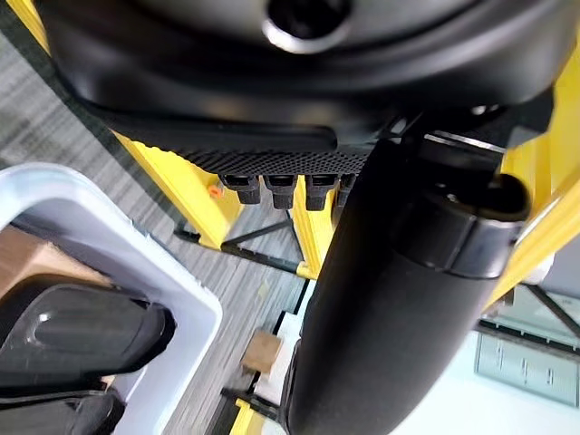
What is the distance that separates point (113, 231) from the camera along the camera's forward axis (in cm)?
32.4

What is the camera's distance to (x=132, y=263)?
383 mm

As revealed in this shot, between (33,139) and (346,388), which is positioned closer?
(346,388)

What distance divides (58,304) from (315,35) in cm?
42.4

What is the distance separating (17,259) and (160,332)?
245mm

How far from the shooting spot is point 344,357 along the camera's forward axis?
0.072 meters

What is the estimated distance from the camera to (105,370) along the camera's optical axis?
16.10 inches

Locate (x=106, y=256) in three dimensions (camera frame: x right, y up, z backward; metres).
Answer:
(-0.269, -0.039, -0.375)

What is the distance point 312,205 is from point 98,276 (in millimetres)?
395

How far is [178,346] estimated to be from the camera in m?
0.537

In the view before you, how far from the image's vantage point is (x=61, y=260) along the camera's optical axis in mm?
346

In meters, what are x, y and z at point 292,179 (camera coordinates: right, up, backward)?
(-0.005, 0.024, -0.136)

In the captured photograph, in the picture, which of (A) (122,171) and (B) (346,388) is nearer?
(B) (346,388)

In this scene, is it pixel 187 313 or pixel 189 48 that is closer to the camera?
pixel 189 48

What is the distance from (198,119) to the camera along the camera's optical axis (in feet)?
0.167

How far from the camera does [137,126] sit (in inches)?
2.13

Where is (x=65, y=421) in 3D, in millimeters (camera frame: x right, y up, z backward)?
(-321, -262, -363)

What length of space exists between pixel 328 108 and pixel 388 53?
1.2 cm

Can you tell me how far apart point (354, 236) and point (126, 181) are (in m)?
0.882

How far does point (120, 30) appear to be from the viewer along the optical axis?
0.040 metres

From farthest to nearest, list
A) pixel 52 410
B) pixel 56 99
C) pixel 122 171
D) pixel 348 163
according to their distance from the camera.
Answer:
1. pixel 122 171
2. pixel 56 99
3. pixel 52 410
4. pixel 348 163

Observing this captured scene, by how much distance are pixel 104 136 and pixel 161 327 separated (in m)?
0.521

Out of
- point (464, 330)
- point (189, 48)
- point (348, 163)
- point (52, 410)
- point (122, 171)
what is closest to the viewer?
point (189, 48)
